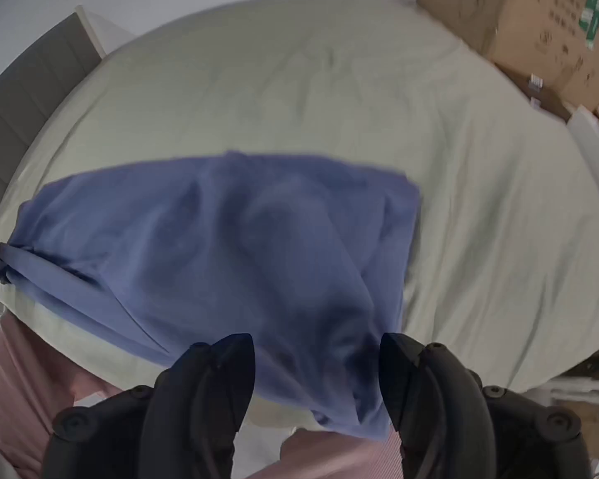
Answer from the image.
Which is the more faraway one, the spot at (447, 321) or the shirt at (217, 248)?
The shirt at (217, 248)
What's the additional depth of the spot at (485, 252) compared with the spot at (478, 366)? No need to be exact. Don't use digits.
Thirty-one millimetres
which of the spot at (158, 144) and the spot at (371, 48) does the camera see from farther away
The spot at (371, 48)
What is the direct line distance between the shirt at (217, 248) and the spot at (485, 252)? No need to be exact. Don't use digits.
Two hundred thirty-nine millimetres
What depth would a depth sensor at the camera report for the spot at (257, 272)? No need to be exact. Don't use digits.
Two hundred millimetres
